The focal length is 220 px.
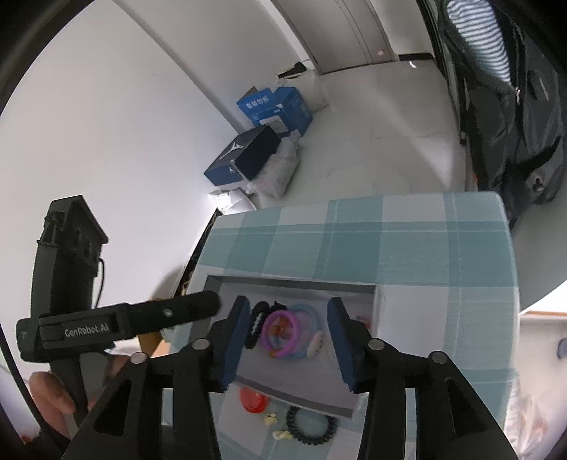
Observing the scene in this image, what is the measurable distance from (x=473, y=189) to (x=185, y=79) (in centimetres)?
139.3

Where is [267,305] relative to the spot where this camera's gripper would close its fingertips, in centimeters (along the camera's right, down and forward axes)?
(-2.4, 2.8, 9.8)

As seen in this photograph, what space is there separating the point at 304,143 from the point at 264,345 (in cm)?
119.2

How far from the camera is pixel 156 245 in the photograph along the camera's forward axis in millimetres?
883

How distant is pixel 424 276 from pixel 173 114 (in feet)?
3.862

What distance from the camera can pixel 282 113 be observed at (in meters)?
1.090

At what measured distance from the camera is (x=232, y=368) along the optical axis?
74mm

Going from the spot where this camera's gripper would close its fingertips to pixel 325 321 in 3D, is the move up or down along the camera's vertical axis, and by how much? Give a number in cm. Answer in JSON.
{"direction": "down", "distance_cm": 3.9}

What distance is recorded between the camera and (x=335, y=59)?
5.190ft

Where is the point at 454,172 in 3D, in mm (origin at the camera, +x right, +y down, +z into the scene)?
(638, -282, 632)

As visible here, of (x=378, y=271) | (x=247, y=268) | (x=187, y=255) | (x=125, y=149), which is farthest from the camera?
(x=187, y=255)

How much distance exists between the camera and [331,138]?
42.64 inches

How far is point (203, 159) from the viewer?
40.27 inches

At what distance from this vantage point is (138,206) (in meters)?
0.790

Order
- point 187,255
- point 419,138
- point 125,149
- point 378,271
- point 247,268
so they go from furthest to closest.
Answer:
1. point 187,255
2. point 419,138
3. point 125,149
4. point 247,268
5. point 378,271

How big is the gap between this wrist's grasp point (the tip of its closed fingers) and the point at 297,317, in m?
0.090

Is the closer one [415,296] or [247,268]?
[415,296]

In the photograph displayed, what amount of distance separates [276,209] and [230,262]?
105mm

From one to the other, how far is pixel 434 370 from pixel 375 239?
0.179 metres

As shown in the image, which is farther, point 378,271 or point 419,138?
point 419,138

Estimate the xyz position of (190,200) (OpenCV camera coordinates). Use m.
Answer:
(-0.494, -0.226, 1.002)

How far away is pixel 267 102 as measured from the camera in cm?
104.6

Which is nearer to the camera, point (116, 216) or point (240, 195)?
point (116, 216)

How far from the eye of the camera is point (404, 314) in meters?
0.173

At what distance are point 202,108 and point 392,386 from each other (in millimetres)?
1301

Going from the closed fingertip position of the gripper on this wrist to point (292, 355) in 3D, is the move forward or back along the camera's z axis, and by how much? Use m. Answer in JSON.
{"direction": "forward", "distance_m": 0.069}

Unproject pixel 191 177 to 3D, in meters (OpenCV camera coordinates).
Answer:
(-0.494, -0.343, 0.985)
